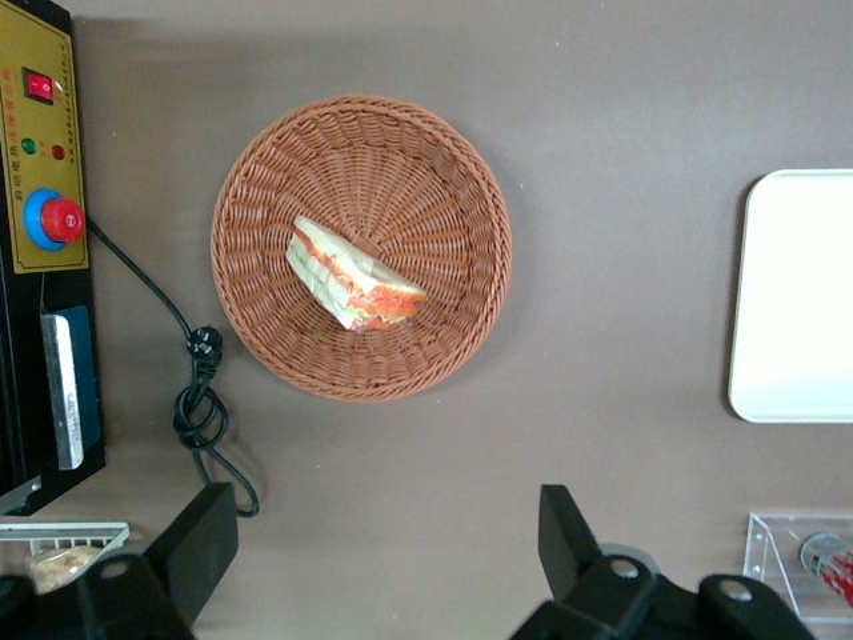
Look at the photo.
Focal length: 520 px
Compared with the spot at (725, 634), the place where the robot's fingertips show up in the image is higher.
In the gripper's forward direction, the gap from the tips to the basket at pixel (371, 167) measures 39.1 centimeters.
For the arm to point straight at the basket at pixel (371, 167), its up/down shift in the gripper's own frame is 15.2 centimeters up.
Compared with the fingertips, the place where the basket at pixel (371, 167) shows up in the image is higher.
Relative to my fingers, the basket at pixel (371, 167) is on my left.
